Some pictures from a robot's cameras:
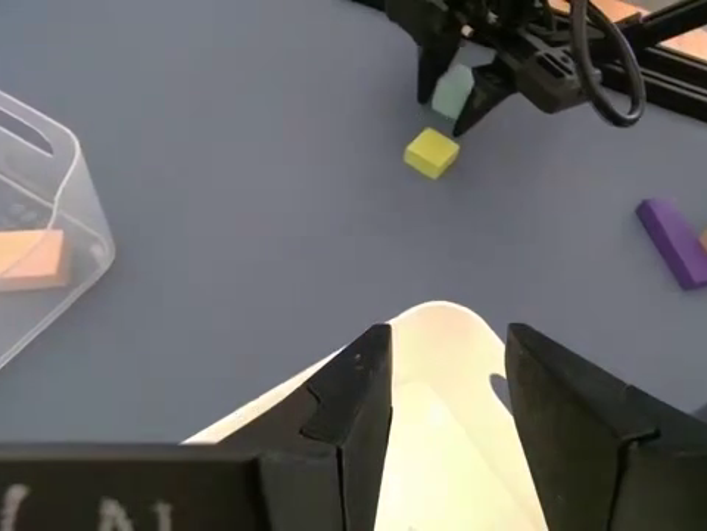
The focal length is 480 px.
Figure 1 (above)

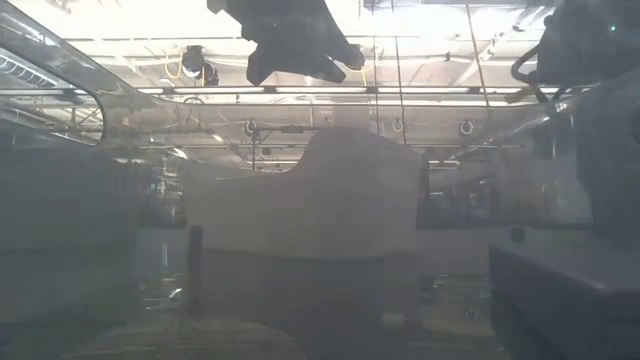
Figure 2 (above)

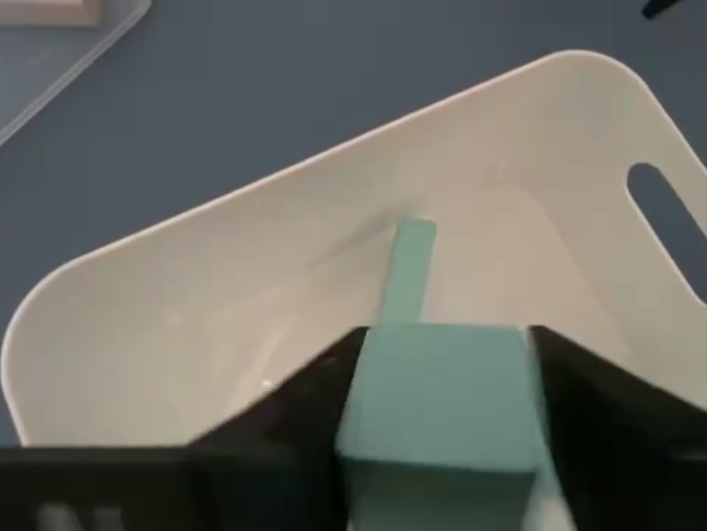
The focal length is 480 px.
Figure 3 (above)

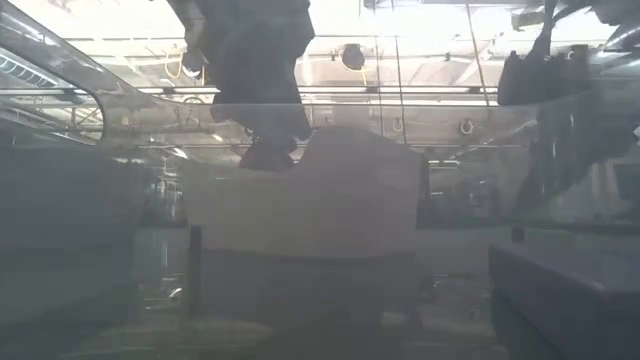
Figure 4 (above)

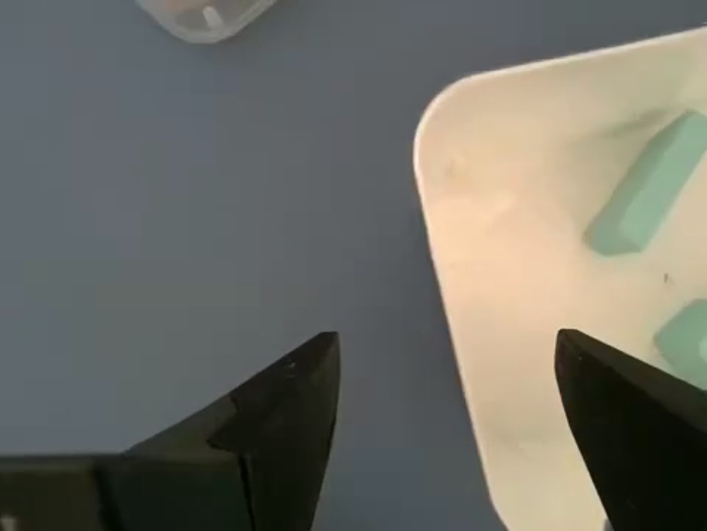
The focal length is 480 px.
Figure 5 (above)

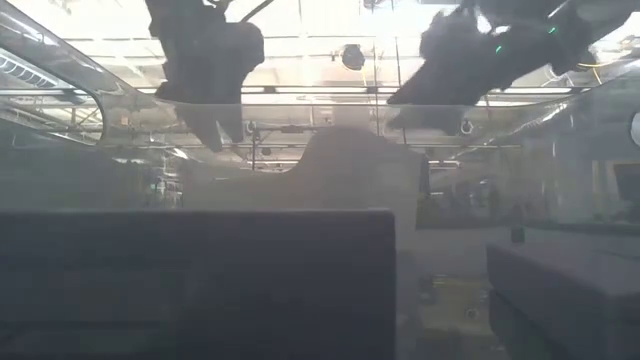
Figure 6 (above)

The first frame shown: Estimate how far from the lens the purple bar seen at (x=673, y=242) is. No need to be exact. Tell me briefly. 32 cm.
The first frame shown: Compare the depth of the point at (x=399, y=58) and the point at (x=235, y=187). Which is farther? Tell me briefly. The point at (x=399, y=58).
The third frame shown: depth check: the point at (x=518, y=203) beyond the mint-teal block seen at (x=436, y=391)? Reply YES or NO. YES
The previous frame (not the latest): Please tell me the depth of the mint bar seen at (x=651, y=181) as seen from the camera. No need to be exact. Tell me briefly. 17 cm.
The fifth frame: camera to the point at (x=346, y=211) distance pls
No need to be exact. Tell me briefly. Close to 22 cm.
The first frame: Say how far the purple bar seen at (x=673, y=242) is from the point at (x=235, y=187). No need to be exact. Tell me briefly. My estimate is 31 cm.
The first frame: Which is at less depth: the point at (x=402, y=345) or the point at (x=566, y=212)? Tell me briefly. It's the point at (x=402, y=345).
